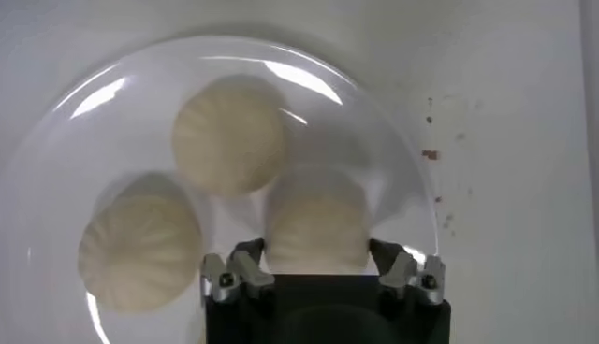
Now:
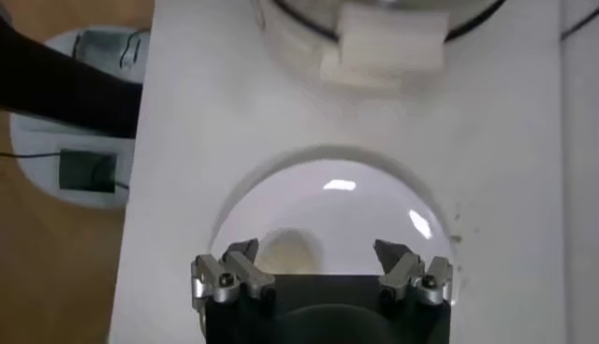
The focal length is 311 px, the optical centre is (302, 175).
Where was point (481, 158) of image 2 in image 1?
[458, 22]
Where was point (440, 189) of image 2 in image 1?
[398, 78]
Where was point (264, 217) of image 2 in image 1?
[99, 154]
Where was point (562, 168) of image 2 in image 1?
[583, 26]
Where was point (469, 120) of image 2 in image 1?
out of view
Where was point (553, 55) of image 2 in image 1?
out of view
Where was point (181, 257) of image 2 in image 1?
out of view
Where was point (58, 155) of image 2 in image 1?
out of view
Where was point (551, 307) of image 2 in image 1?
[574, 237]
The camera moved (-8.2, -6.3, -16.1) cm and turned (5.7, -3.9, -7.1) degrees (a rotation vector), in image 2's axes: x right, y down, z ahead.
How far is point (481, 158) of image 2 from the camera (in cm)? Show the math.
Same point in image 1: (458, 22)
Lens distortion: small
With the camera's turn undone = (458, 22) rotated by (-5.7, 3.9, 7.1) degrees = (495, 75)
Shift in y = 75 − 158 = -83 px
Pixels from centre = 75 − 175 = -100 px
Depth = (focal length × move down − pixels from centre × move ahead) / shift = (311 × (-6.3) − (-100) × (-16.1)) / (-83) = (-1959.3 − 1610) / (-83) = -3569.3 / (-83) = 43.0 cm
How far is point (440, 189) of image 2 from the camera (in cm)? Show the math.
Same point in image 1: (398, 78)
Lens distortion: small
With the camera's turn undone = (398, 78) rotated by (-5.7, 3.9, 7.1) degrees = (429, 123)
Shift in y = 123 − 189 = -66 px
Pixels from centre = 123 − 175 = -52 px
Depth = (focal length × move down − pixels from centre × move ahead) / shift = (311 × (-6.3) − (-52) × (-16.1)) / (-66) = (-1959.3 − 837.2) / (-66) = -2796.5 / (-66) = 42.4 cm
